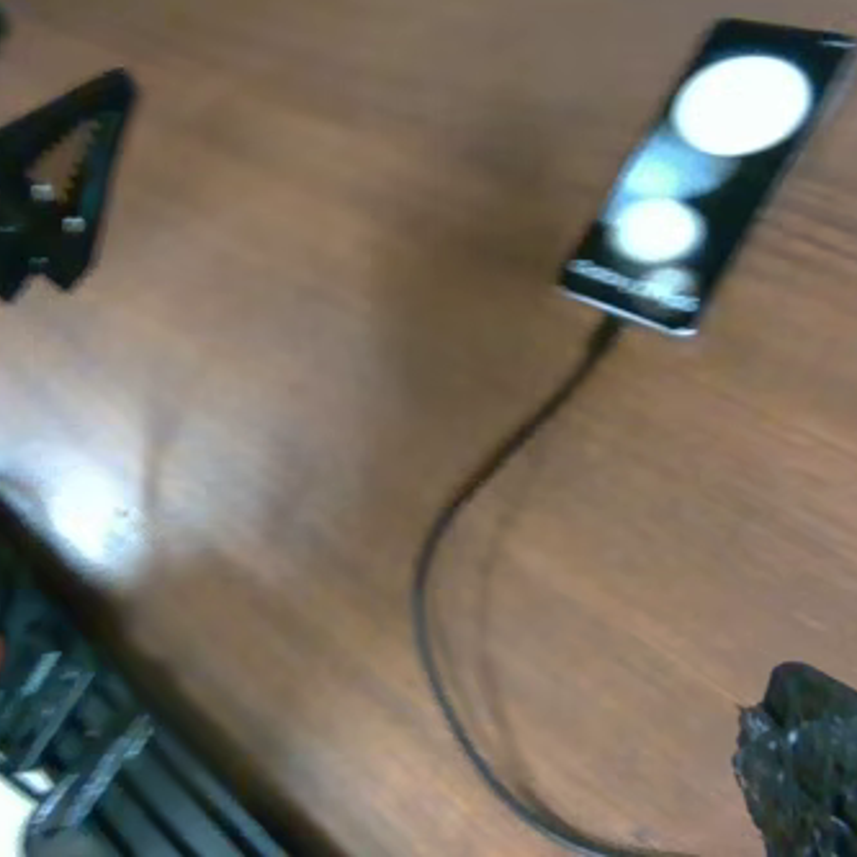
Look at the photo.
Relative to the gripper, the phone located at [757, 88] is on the right.
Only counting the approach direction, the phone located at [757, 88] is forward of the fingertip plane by 353 mm.
